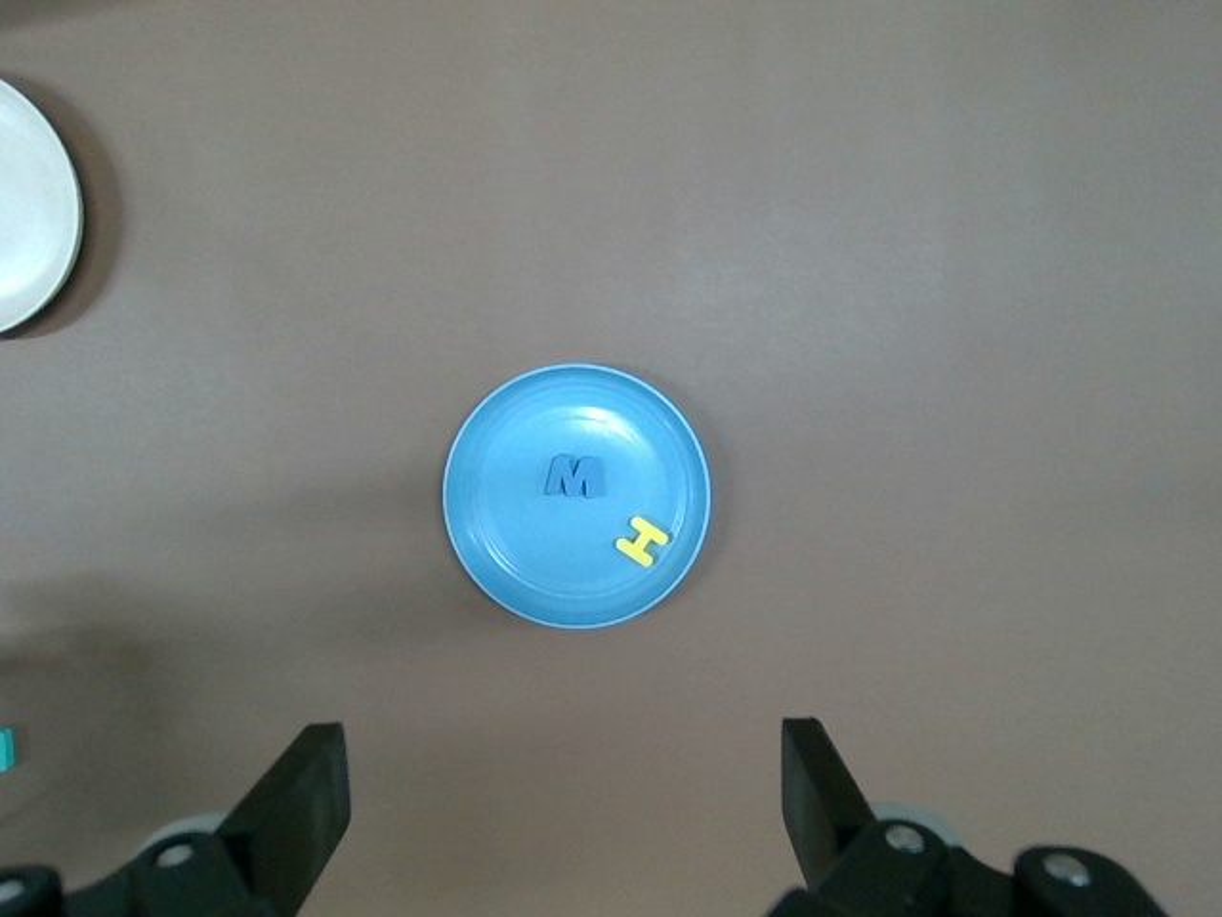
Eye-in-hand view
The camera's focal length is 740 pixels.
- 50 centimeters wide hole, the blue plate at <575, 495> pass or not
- Yep
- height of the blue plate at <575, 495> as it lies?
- Approx. 1.8 centimeters
